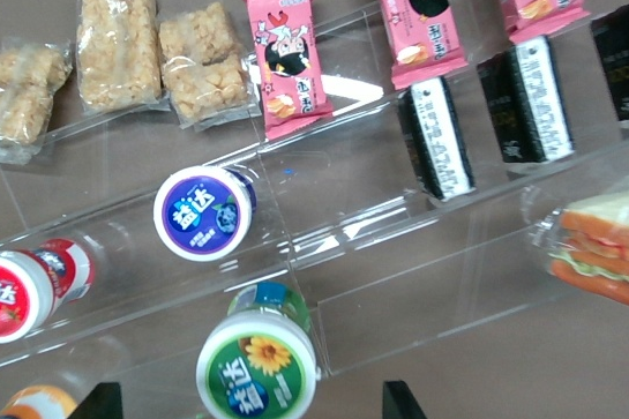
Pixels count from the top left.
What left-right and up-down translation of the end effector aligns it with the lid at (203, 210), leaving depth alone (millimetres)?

36 mm left, 54 mm up.

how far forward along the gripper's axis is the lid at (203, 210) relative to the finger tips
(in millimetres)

104 mm.

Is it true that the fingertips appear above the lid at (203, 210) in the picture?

No.

